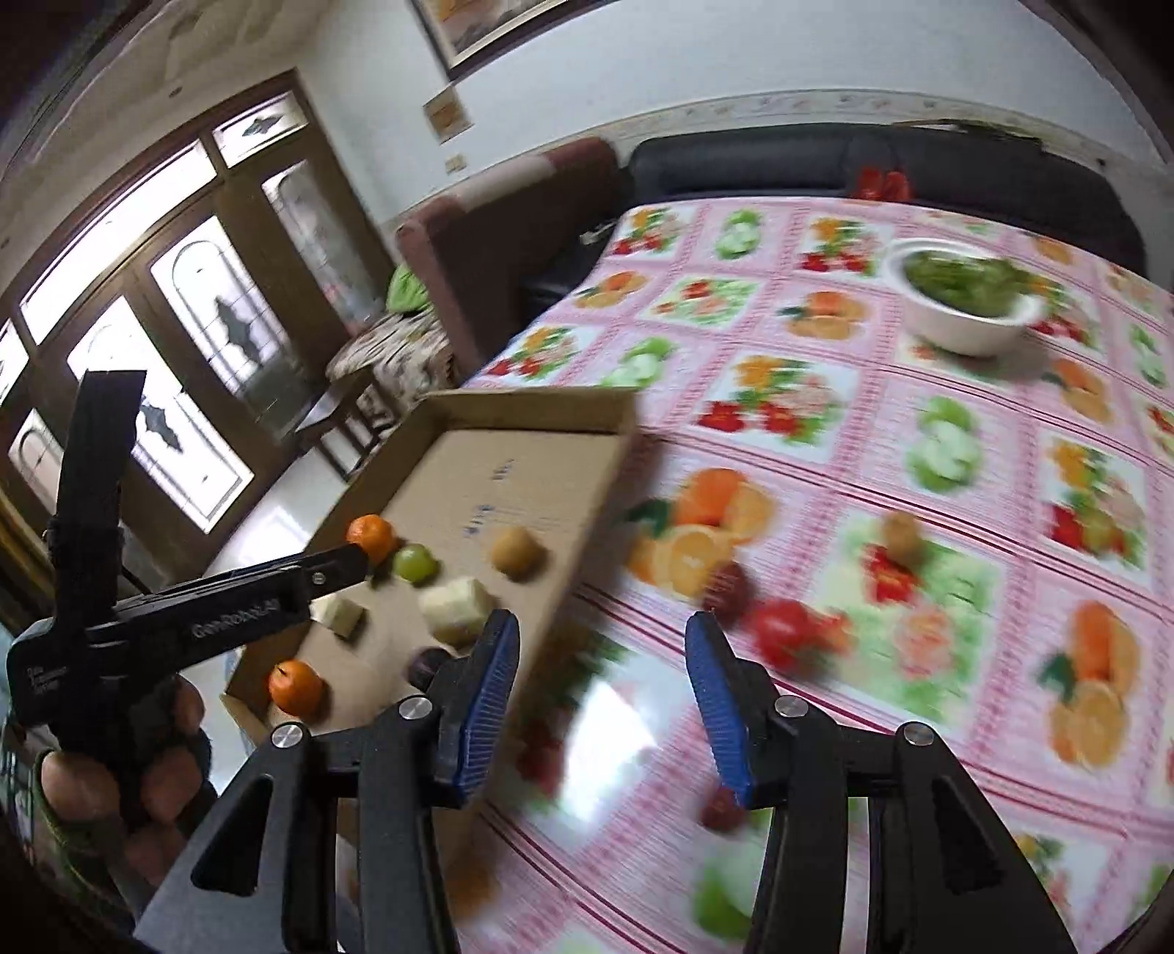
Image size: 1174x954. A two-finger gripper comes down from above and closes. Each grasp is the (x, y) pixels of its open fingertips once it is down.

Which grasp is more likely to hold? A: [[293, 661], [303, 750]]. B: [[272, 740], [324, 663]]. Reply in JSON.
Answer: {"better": "A", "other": "blocked"}

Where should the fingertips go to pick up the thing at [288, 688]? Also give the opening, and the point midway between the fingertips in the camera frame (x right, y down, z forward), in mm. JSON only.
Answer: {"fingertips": [[293, 734], [324, 657]], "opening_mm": 58, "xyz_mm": [-186, 121, 227]}

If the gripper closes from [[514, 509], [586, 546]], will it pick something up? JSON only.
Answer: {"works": false, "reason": "misses"}

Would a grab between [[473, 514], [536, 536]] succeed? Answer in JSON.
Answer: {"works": false, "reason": "finger_hits_object"}

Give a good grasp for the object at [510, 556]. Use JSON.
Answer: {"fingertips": [[491, 534], [558, 578]]}

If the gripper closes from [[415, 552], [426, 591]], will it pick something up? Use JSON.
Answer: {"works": true}

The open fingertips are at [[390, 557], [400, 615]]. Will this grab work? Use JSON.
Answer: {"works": false, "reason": "slips"}

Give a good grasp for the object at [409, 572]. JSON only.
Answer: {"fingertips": [[420, 541], [426, 602]]}

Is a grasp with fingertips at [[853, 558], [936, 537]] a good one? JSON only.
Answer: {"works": true}

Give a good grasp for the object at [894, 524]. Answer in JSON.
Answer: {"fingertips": [[864, 561], [927, 536]]}

